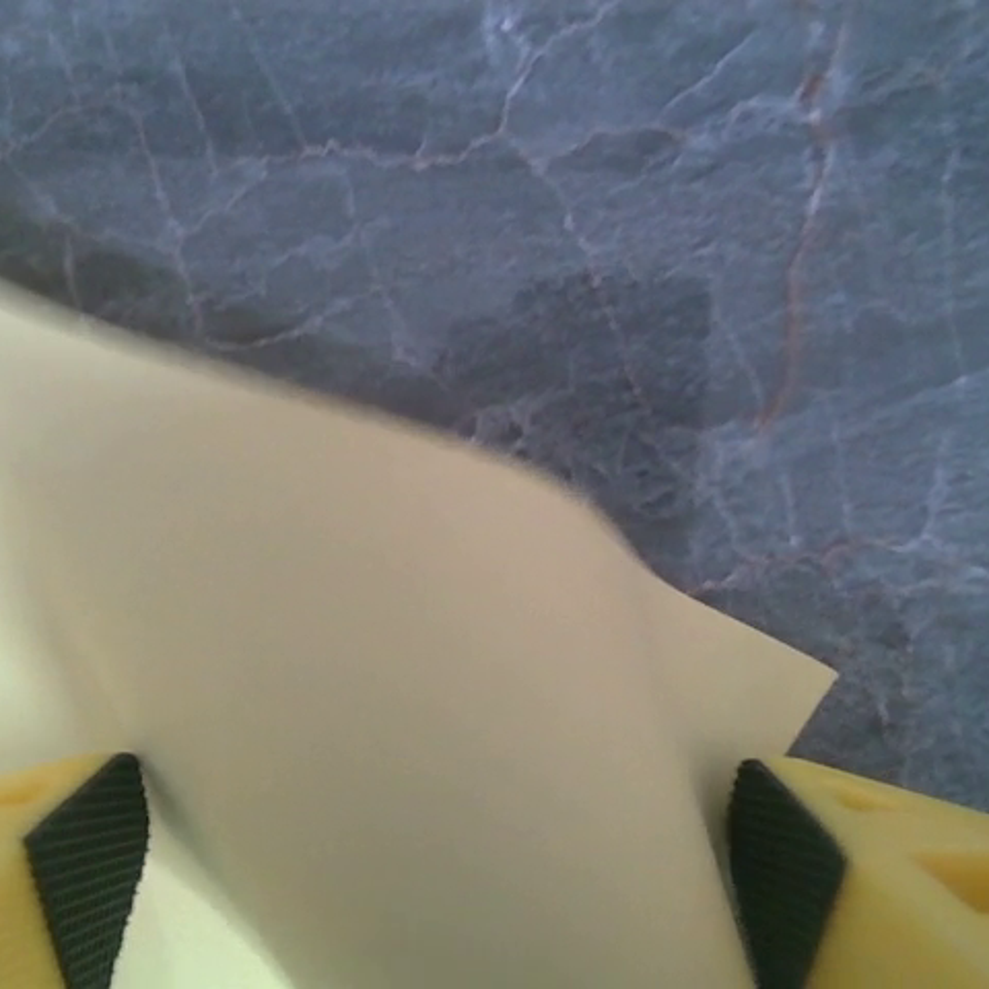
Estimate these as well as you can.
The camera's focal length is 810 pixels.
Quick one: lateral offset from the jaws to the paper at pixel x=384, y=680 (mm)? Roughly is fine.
6 mm to the left

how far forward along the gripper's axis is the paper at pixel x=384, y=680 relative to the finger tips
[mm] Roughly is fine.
8 mm

